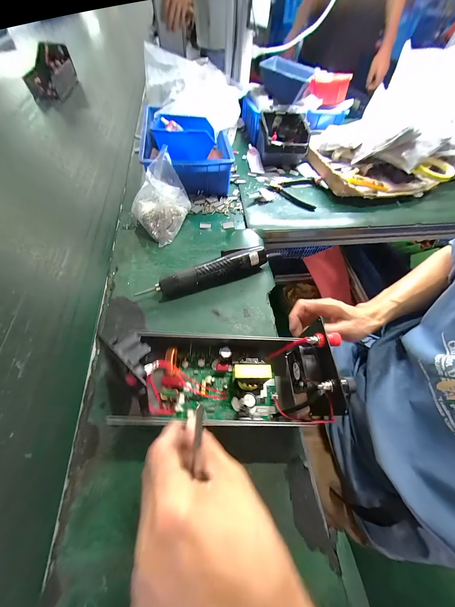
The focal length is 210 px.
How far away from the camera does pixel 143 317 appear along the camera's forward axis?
1.092 feet

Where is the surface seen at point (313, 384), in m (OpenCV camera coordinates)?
(0.092, 0.087, 0.222)

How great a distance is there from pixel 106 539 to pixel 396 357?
1.422ft

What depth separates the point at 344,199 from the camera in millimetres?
512

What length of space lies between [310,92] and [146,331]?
75.6 cm

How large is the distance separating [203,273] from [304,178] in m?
0.42

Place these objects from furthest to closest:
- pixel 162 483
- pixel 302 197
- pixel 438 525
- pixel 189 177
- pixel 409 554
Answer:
pixel 302 197 > pixel 189 177 > pixel 409 554 > pixel 438 525 > pixel 162 483

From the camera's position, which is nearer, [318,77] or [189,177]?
[189,177]

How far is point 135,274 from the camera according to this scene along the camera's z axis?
0.38 m

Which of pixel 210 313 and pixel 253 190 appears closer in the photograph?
pixel 210 313

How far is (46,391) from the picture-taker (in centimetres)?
29.8

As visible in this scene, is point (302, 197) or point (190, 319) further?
point (302, 197)

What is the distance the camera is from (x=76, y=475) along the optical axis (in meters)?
0.23

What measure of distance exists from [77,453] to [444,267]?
587mm

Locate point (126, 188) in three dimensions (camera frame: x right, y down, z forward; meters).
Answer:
(-0.242, -0.275, 0.494)

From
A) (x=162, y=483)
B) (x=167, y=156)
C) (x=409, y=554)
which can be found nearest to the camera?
(x=162, y=483)

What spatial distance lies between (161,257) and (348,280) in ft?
3.56

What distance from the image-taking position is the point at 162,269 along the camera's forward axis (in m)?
0.39

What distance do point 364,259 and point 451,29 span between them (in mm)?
1668

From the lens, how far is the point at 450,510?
20.2cm

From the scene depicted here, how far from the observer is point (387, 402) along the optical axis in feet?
0.99

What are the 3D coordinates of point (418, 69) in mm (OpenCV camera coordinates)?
(511, -625, 553)

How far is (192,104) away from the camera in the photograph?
657 mm
